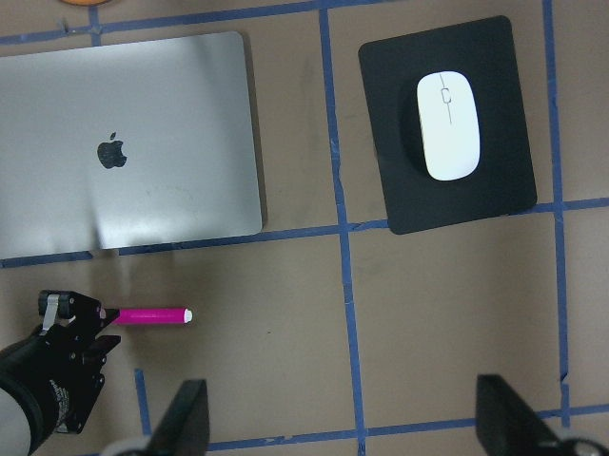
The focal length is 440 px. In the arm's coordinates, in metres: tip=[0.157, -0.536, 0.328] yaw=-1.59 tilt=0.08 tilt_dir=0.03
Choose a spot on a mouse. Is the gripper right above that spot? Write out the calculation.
Mouse: pixel (444, 95)
Spot straight below the gripper: (319, 270)
Error right in the picture ≈ 0.133 m
Error up in the picture ≈ 0.183 m
Picture right, in the arm's axes = (cos(yaw), sin(yaw)) = (cos(-1.59), sin(-1.59)) = (-0.019, -1.000)
Picture up, in the arm's axes = (-sin(yaw), cos(yaw)) = (1.000, -0.019)
Move = error right × picture right + error up × picture up = 0.133 × (-0.019, -1.000) + 0.183 × (1.000, -0.019) = (0.180, -0.136) m
Goal = tip + move = (0.157, -0.536) + (0.180, -0.136) = (0.337, -0.672) m
Distance to move = √(0.180² + (-0.136)²) = 0.226 m
Lined up (within 0.02 m)? 0.226 ≥ 0.02, so no
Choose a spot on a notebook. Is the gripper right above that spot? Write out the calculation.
Notebook: pixel (127, 138)
Spot straight below the gripper: (319, 270)
Error right in the picture ≈ -0.205 m
Error up in the picture ≈ 0.150 m
Picture right, in the arm's axes = (cos(yaw), sin(yaw)) = (cos(-1.59), sin(-1.59)) = (-0.019, -1.000)
Picture up, in the arm's axes = (-sin(yaw), cos(yaw)) = (1.000, -0.019)
Move = error right × picture right + error up × picture up = -0.205 × (-0.019, -1.000) + 0.150 × (1.000, -0.019) = (0.154, 0.202) m
Goal = tip + move = (0.157, -0.536) + (0.154, 0.202) = (0.311, -0.334) m
Distance to move = √(0.154² + 0.202²) = 0.254 m
Lined up (within 0.02 m)? 0.254 ≥ 0.02, so no
